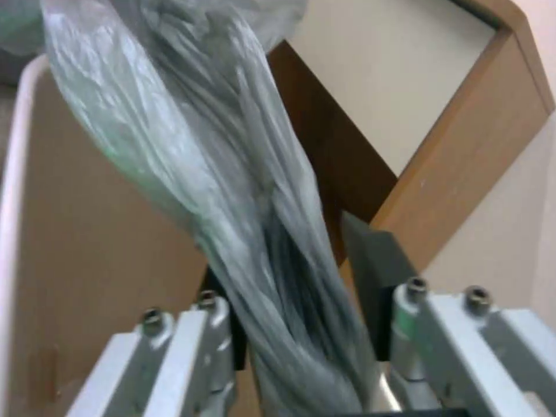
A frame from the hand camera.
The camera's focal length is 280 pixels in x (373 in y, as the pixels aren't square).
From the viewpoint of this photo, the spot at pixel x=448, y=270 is 60.6 cm away.
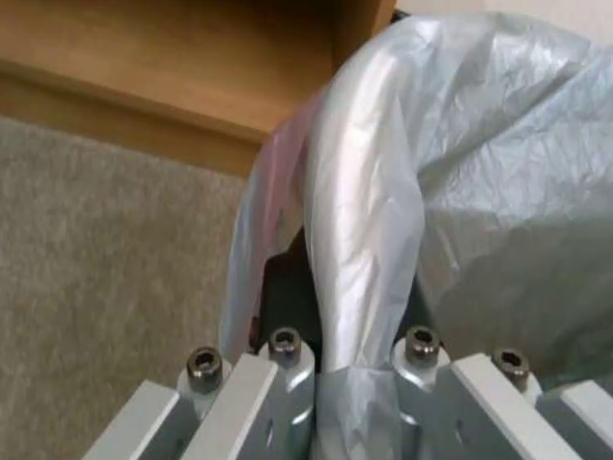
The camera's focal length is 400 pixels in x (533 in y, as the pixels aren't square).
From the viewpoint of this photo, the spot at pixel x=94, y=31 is 43.8 cm away.
